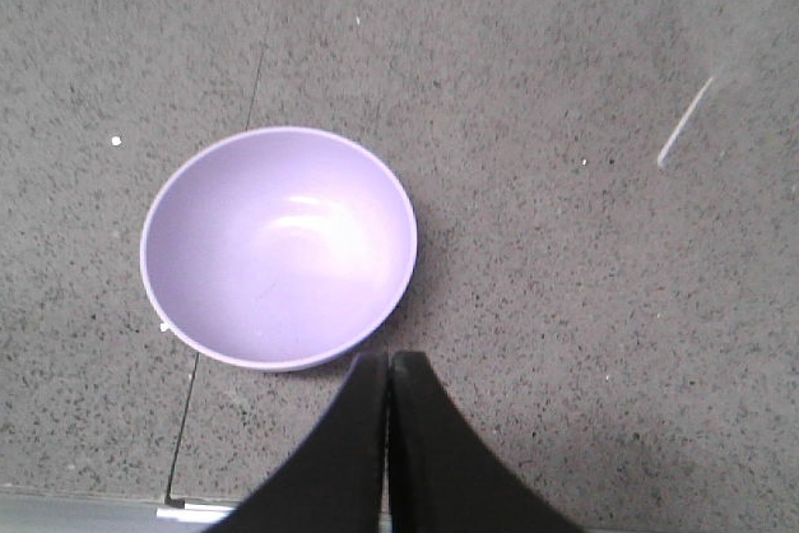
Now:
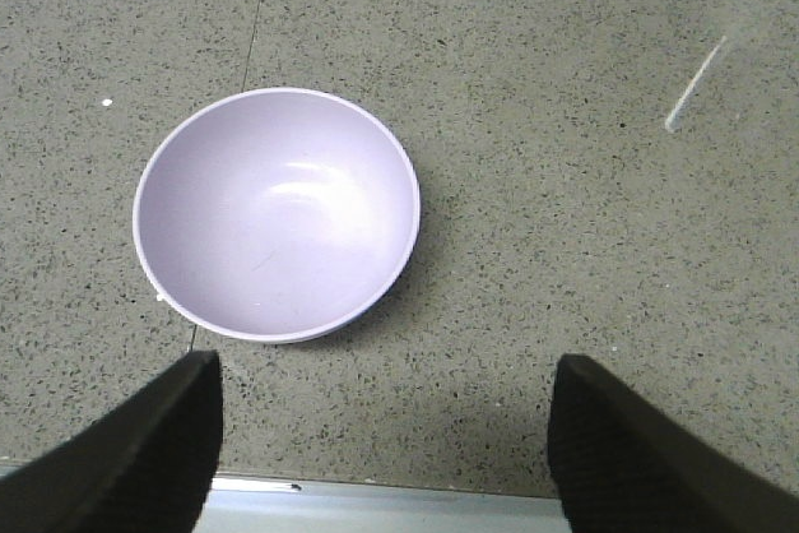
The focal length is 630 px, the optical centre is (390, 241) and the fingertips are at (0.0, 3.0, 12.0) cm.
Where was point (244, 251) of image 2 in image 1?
[246, 282]
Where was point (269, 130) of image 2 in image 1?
[272, 167]
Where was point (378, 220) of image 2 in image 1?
[376, 252]
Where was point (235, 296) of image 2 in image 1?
[237, 325]
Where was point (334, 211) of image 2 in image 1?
[334, 243]
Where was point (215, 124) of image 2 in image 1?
[220, 161]
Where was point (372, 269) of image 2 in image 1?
[370, 299]
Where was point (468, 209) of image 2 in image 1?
[463, 242]
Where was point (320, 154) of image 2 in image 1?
[320, 190]
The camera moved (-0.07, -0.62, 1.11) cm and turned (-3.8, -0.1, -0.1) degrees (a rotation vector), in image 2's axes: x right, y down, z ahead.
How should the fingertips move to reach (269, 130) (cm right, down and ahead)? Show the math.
Match in image 1: (272, 167)
Lens distortion: small
Corrected for the turn = (272, 167) rotated by (3.8, 0.1, 0.1) degrees = (272, 124)
Parallax in y = 124 − 130 = -6 px, too small to triangulate
Depth by eye ≈ 33.7 cm
Right of the camera = (x − centre x) × depth / focal length = (269 − 390) × 33.7 / 630 = -6.5 cm
Down from the camera = (y − centre y) × depth / focal length = (130 − 241) × 33.7 / 630 = -5.9 cm
Offset = (right, down, depth) − fingertips = (-6.5, -5.9, 33.7) − (0.0, 3.0, 12.0) = (-6.5, -8.9, 21.7) cm
Between the fingers? no
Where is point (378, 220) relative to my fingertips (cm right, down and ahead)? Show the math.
Match in image 1: (376, 252)
Lens distortion: small, but the parallax is too slight for a reliable depth
Depth by eye ≈ 32.8 cm
Right of the camera = (x − centre x) × depth / focal length = (378 − 390) × 32.8 / 630 = -0.6 cm
Down from the camera = (y − centre y) × depth / focal length = (220 − 241) × 32.8 / 630 = -1.1 cm
Offset = (right, down, depth) − fingertips = (-0.6, -1.1, 32.8) − (0.0, 3.0, 12.0) = (-0.6, -4.1, 20.8) cm
Between the fingers? no
